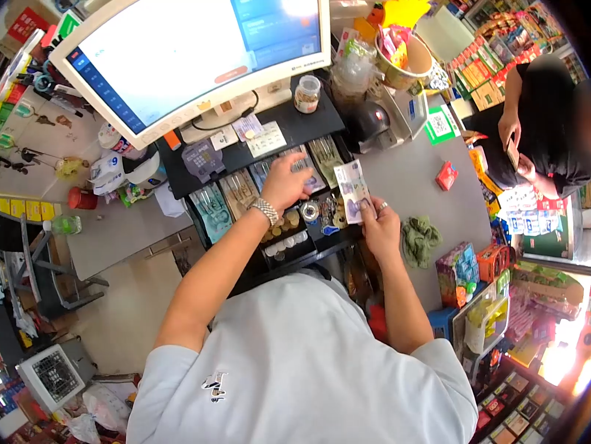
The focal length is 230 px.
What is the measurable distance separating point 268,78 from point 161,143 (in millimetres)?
286

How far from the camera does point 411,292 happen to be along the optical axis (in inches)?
14.91

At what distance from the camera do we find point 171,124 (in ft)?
1.020

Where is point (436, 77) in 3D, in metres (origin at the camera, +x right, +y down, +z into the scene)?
(0.470, -0.461, 0.517)

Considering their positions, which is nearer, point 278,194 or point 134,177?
point 278,194

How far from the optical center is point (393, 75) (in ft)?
1.396

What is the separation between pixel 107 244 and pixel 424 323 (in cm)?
89.7

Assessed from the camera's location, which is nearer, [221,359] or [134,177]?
[221,359]

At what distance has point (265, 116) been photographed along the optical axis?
455 mm

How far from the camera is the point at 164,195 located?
1.748ft

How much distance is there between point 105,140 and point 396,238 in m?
0.604

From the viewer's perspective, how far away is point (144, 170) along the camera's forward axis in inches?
17.78

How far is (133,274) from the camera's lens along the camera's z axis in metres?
1.121

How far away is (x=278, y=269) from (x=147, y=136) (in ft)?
1.306

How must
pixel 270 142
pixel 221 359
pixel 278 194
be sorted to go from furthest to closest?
1. pixel 270 142
2. pixel 278 194
3. pixel 221 359

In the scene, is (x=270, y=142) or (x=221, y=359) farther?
(x=270, y=142)

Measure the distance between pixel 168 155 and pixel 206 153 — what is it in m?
0.116

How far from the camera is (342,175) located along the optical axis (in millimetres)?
479

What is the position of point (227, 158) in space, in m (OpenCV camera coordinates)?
(-0.140, -0.134, 0.449)

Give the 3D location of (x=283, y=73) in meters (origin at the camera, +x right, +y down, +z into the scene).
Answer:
(-0.014, -0.251, 0.325)

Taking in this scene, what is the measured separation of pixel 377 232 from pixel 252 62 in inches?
14.21

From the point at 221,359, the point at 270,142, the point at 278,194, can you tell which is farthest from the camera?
the point at 270,142

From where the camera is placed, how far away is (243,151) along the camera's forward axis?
44.8 cm
